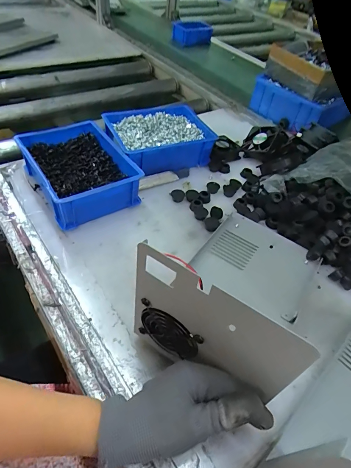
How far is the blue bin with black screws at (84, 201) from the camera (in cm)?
53.0
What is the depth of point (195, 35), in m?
1.15
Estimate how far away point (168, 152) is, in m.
0.59
